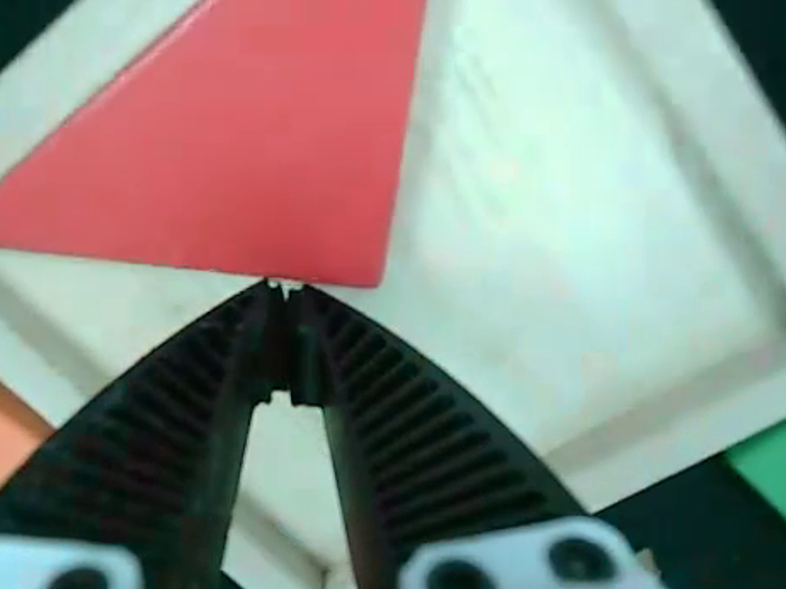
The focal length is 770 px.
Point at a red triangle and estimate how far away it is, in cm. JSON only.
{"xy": [259, 97], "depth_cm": 11.2}
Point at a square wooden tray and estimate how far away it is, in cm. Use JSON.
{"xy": [652, 29], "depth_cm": 10.7}
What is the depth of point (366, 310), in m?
0.13
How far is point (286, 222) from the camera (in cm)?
11.9
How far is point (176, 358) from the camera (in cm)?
10.7
